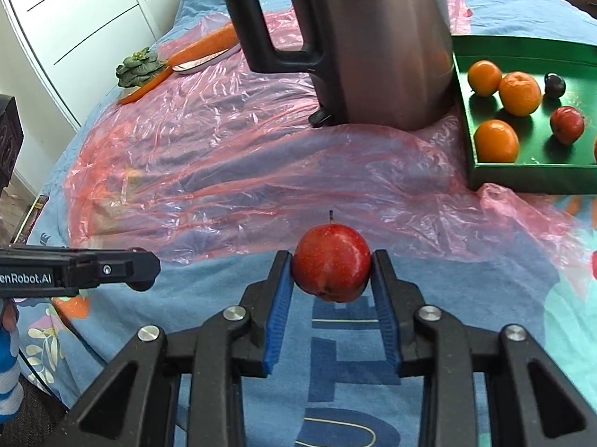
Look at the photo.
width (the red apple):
3.3 centimetres
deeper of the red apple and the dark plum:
the dark plum
